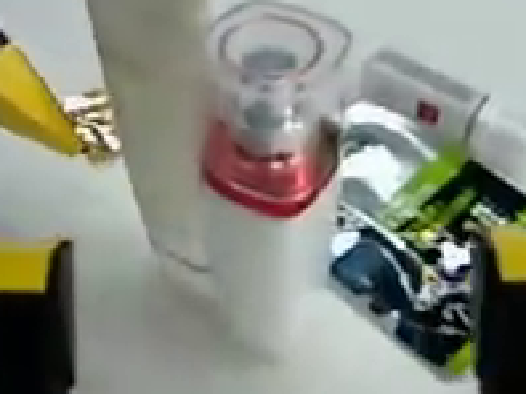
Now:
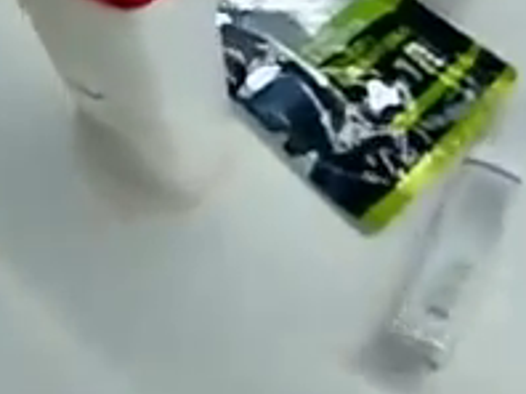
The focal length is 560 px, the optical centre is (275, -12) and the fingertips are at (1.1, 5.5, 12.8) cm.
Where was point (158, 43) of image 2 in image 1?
[295, 243]
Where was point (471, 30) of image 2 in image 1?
out of view
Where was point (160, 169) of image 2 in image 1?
[260, 337]
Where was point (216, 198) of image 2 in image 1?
[306, 357]
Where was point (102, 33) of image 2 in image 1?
[236, 230]
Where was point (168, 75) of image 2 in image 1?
[295, 265]
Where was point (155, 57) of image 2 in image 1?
[289, 253]
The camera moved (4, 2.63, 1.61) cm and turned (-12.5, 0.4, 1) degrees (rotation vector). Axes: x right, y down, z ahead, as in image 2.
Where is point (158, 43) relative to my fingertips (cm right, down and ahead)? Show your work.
Match in image 1: (295, 243)
Lens distortion: significant, but it mostly cancels in the depth
Without the rotation = (295, 243) rotated by (12.5, -0.4, -1) degrees = (293, 106)
Shift in x = 293 - 158 = 135 px
Pixels from centre = 293 - 275 = 18 px
Depth = (focal length * move right - pixels from centre * move ahead) / shift = (560 * 4 - 18 * 1.61) / 135 = (2240 - 28.98) / 135 = 2211.02 / 135 = 16.4 cm
Right of the camera = (x - centre x) * depth / focal length = (158 - 275) * 16.4 / 560 = -3.4 cm
Down from the camera = (y - centre y) * depth / focal length = (43 - (-12)) * 16.4 / 560 = 1.6 cm
Offset = (right, down, depth) - fingertips = (-3.4, 1.6, 16.4) - (1.1, 5.5, 12.8) = (-4.5, -3.9, 3.6) cm
Between the fingers? no
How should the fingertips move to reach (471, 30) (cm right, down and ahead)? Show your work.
Match in image 1: out of view, so can't triangulate
Depth by eye ~ 29.2 cm
Right of the camera ~ 10.7 cm
Down from the camera ~ 2.3 cm
Offset = (right, down, depth) - fingertips = (10.7, 2.3, 29.2) - (1.1, 5.5, 12.8) = (9.6, -3.2, 16.4) cm
Between the fingers? no
